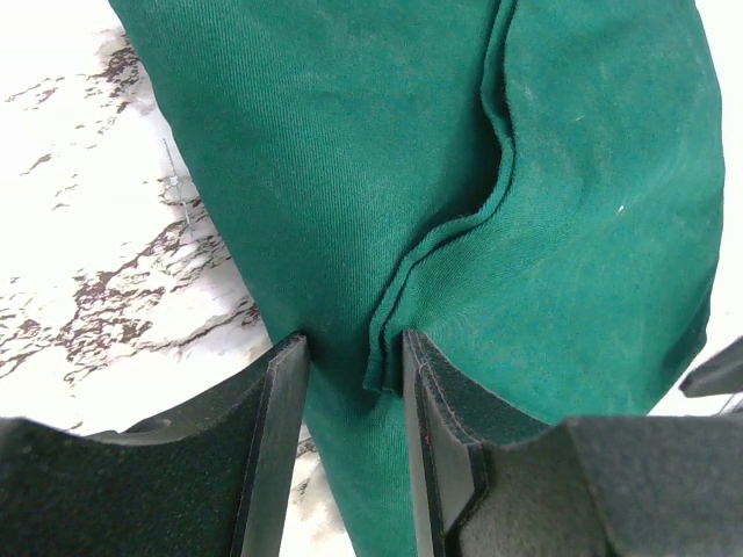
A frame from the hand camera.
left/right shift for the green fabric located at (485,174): 4.4 centimetres right
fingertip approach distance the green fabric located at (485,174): 4.2 centimetres
